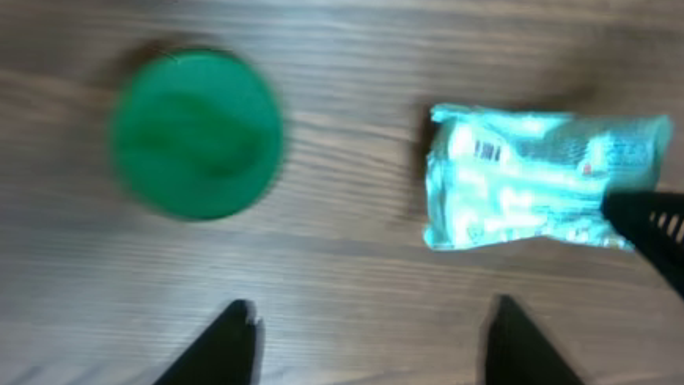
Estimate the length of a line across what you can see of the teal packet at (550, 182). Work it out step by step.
Actual span: about 11.3 cm
Edge pixels: (426, 175), (650, 188)
Span in pixels = sqrt((650 - 426)^2 + (188 - 175)^2) = 224 px
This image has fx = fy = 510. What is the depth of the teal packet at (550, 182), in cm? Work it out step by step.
Depth = focal length * actual span / span in pixels = 510 * 11.3 / 224 = 25.7 cm
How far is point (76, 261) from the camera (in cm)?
27.4
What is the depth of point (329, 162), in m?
0.296
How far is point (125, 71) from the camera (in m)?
0.256
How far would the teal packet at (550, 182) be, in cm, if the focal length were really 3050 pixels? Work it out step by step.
Depth = focal length * actual span / span in pixels = 3050 * 11.3 / 224 = 153.9 cm
